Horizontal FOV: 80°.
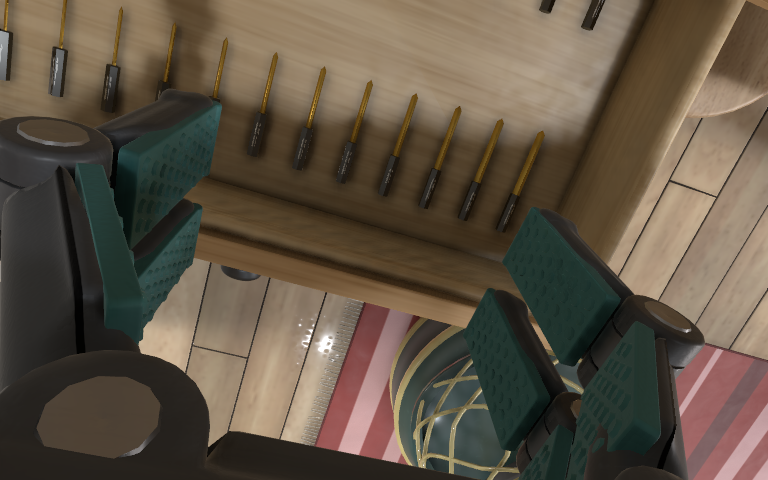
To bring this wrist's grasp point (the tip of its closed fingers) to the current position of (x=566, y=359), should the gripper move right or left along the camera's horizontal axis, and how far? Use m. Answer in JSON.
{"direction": "right", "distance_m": 0.048}

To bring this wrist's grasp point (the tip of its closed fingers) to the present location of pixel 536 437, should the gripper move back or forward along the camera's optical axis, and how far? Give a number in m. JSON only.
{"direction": "back", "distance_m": 0.019}

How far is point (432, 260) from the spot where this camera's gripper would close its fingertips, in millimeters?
193

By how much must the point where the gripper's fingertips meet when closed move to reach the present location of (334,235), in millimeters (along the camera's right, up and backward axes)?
(-25, 6, -171)

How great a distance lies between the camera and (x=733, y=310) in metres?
1.23

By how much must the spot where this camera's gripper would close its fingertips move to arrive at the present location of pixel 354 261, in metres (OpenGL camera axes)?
(-0.011, -0.010, -0.147)

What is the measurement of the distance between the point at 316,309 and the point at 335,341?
0.338 feet

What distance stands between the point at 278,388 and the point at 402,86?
1052mm

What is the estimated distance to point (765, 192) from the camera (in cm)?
111.8

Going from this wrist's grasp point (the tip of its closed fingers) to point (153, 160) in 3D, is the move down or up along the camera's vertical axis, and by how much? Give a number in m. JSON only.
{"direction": "up", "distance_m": 0.017}

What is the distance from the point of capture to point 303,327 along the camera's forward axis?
1.15 meters

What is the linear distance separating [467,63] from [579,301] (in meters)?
0.25

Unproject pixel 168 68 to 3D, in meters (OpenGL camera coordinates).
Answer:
(-0.139, 0.111, -0.297)

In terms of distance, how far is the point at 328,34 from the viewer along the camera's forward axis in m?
0.30

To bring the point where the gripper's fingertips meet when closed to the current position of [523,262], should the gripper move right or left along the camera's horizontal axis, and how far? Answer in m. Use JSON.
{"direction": "right", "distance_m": 0.047}

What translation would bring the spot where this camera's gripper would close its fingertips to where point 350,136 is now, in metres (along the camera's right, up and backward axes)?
(-0.017, 0.076, -0.196)

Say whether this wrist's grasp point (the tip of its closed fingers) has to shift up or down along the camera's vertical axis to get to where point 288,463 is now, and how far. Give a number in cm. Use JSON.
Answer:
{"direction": "down", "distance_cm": 1.7}

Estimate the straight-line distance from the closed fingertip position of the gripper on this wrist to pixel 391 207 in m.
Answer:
0.22

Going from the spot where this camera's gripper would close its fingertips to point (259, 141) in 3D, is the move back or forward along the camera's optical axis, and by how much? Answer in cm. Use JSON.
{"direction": "forward", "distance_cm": 18.7}

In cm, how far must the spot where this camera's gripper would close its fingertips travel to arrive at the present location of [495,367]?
5.1
